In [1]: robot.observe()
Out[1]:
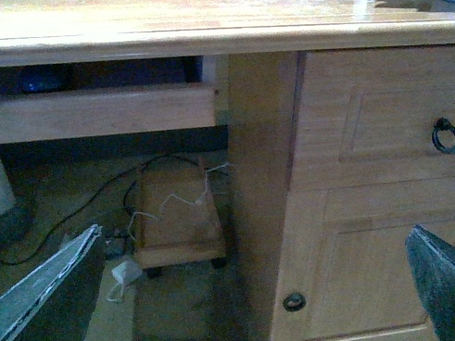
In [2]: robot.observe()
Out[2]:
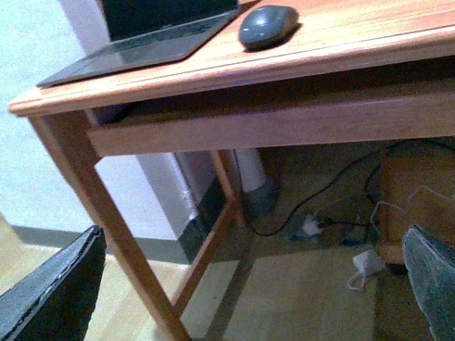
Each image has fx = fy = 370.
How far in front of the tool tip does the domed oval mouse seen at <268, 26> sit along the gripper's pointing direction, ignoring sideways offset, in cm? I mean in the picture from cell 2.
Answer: 32.9
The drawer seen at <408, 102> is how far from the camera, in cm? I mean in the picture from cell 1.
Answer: 45.1
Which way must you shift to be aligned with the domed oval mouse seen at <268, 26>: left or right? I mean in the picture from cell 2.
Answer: right
